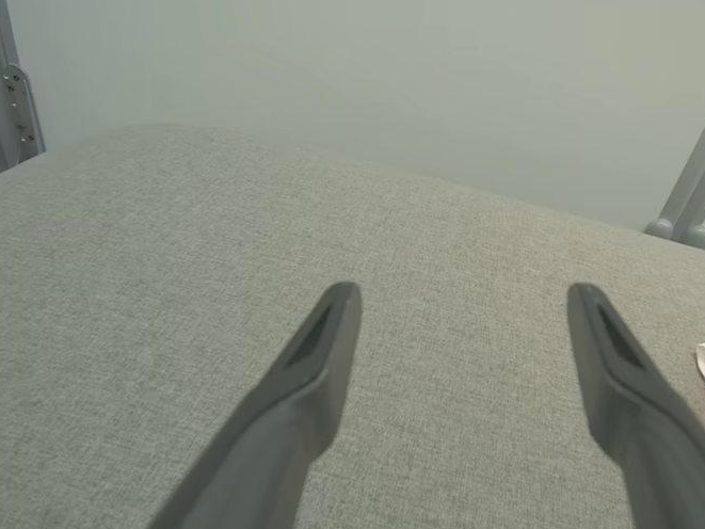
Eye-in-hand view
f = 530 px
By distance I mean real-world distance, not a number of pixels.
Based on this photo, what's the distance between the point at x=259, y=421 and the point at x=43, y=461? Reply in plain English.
Somewhere around 16.3 cm.
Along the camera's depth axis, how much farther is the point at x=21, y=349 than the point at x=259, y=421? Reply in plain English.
The point at x=21, y=349 is farther by 16.3 cm.
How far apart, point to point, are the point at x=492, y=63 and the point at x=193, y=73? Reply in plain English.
36.8 cm
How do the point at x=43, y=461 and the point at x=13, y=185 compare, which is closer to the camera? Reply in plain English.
Closer: the point at x=43, y=461
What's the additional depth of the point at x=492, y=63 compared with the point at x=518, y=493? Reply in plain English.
The gap is 38.6 cm.
